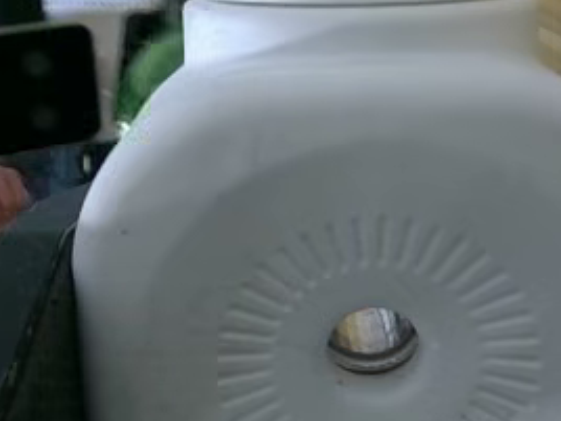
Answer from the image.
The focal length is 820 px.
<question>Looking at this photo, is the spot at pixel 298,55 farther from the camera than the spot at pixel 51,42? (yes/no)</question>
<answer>No</answer>
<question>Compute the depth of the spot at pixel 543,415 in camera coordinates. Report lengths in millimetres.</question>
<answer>~78 mm</answer>
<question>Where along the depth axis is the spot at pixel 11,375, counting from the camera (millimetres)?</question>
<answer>~63 mm</answer>
